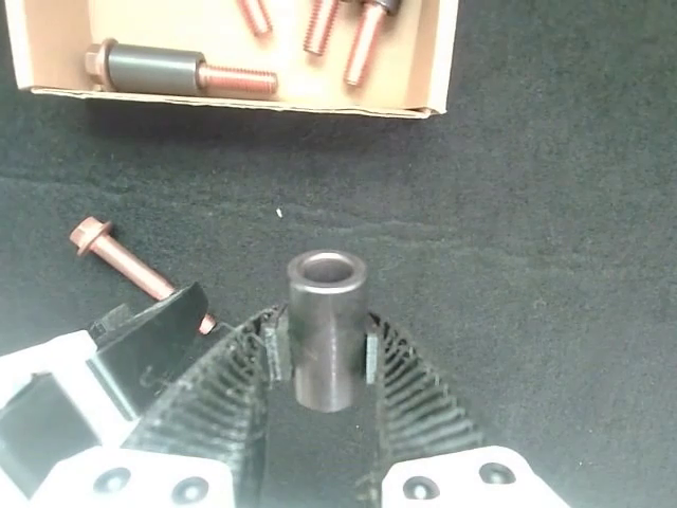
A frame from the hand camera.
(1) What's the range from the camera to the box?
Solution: About 19.2 cm
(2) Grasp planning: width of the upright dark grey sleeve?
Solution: About 1.9 cm
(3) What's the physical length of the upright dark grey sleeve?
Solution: About 4.2 cm
